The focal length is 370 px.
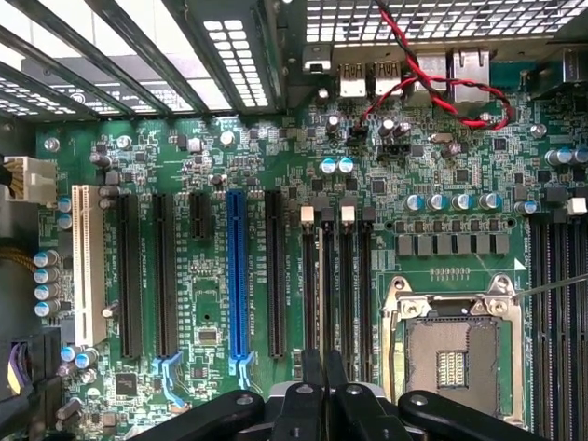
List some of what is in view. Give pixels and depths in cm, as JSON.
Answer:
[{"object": "bare CPU socket", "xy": [453, 355], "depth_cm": 19.9}]

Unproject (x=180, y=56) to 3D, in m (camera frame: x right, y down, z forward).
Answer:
(-0.042, -0.061, 0.135)

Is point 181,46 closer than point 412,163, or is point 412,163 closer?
point 181,46

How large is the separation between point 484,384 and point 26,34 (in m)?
0.26

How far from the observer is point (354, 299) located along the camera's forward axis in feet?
0.66

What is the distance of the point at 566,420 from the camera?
0.644ft

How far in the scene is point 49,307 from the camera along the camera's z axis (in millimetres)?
198

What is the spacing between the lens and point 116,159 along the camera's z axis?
0.21 metres

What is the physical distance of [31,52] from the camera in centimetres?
12.9

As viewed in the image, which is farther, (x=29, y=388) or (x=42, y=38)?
(x=29, y=388)

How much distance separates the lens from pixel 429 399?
98 millimetres

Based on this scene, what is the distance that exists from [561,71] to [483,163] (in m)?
0.05

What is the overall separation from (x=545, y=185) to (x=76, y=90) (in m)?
0.24

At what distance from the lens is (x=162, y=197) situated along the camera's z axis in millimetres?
198

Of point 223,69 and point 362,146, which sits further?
point 362,146

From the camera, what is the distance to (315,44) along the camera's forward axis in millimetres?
167

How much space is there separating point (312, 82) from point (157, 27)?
0.10 meters

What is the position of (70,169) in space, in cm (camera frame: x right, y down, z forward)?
(-12.7, -2.9, 20.6)
